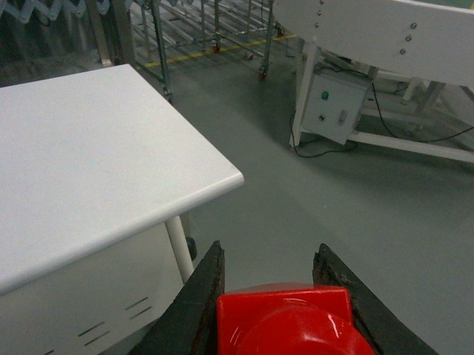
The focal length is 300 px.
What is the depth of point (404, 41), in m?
1.122
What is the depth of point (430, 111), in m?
1.926
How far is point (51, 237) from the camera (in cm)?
35.0
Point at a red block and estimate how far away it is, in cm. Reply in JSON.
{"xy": [292, 322], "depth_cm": 6.1}
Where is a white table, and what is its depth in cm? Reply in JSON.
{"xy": [89, 155], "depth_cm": 46.5}
